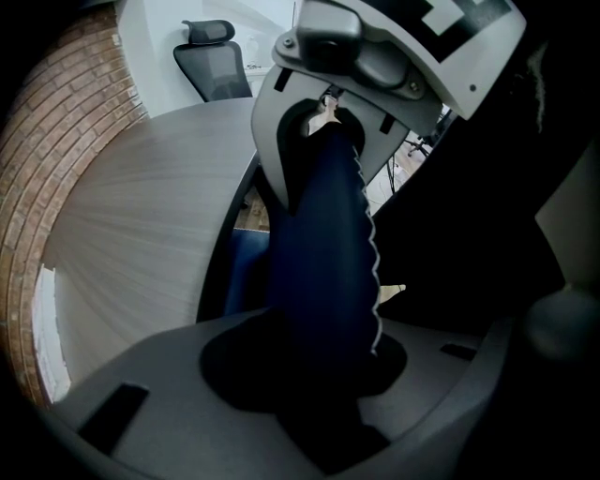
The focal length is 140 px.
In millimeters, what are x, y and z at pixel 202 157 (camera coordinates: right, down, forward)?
(-135, -113, 157)

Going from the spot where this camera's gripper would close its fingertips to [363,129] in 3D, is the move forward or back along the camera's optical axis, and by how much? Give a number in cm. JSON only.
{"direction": "back", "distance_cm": 4.1}

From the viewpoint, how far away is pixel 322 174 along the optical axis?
0.105 meters

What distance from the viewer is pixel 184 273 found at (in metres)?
0.097

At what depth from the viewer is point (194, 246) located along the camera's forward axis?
0.351ft

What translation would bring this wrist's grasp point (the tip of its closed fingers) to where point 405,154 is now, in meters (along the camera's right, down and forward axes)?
(1.560, -1.319, 1.514)

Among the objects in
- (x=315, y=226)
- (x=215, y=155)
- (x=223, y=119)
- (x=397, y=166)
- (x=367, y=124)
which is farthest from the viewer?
(x=397, y=166)

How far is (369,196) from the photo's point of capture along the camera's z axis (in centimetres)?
119.8

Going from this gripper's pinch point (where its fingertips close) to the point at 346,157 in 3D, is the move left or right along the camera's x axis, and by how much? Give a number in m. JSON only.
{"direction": "right", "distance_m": 0.027}

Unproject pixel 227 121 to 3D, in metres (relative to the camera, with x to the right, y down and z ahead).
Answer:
(-0.143, -0.231, 0.210)

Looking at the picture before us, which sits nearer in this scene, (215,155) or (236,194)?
(236,194)

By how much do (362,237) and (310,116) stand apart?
3.66 inches

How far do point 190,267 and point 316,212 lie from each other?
0.368 ft

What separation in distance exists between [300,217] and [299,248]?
29 millimetres

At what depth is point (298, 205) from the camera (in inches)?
4.58

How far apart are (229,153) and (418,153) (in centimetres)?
285.7

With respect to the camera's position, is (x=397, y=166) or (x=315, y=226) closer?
(x=315, y=226)

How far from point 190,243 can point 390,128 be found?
0.569 ft

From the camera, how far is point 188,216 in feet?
0.389

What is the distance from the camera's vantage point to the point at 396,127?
6.2 centimetres

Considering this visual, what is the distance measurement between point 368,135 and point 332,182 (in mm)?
39

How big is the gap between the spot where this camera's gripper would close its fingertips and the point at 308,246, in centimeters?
4.9

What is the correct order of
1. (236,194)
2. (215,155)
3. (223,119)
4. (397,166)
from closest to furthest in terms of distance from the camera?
(236,194) → (215,155) → (223,119) → (397,166)

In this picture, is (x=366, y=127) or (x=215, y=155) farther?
(x=215, y=155)

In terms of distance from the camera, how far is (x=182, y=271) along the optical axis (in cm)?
9.7

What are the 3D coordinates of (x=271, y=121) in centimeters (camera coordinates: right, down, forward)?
(-1.8, -7.4, 7.3)

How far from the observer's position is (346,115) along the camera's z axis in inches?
2.65
